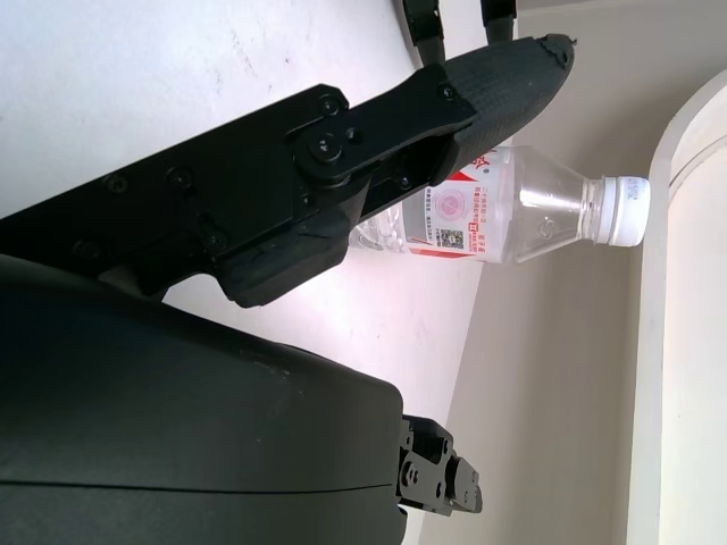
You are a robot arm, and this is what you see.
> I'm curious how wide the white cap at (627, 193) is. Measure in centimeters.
1.9 centimeters
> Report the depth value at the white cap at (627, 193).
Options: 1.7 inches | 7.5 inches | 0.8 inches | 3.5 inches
7.5 inches
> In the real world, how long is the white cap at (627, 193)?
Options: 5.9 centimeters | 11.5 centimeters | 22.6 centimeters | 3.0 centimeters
3.0 centimeters
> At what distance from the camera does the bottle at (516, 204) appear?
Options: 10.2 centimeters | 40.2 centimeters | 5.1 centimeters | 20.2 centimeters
20.2 centimeters
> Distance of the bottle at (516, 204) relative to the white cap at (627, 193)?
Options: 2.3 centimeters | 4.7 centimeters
4.7 centimeters
